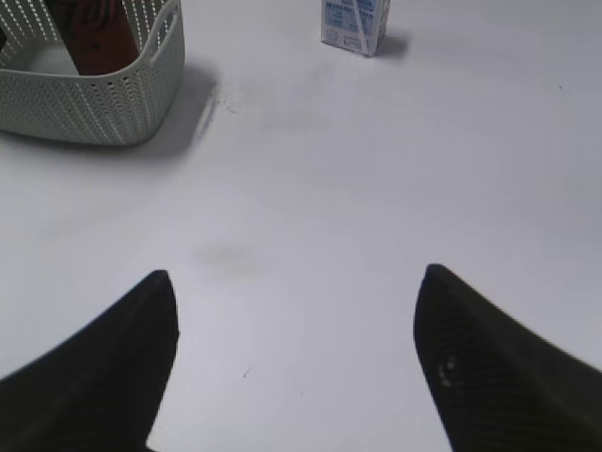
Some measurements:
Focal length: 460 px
Range to the basket at pixel x=104, y=104? Roughly is fine. Don't use digits.
Answer:
Thirty-five centimetres
Ranking the surface at x=168, y=27 and the surface at x=55, y=294 by distance from the camera, which comes out farther?
Answer:
The surface at x=168, y=27
Is it the surface at x=425, y=88 or the surface at x=169, y=40 that's farther from the camera?
Answer:
The surface at x=425, y=88
How do the surface at x=312, y=137 and the surface at x=197, y=301 compare, which is closer to the camera?
Answer:
The surface at x=197, y=301
How far off is the surface at x=227, y=95 from whoever took this picture? Roughly is fine. Don't use digits.
Answer:
Forty-five centimetres
What's the 3D distance the surface at x=169, y=40 to the basket at pixel x=104, y=104? Roughly is fine. Don't use digits.
Answer:
Seven centimetres
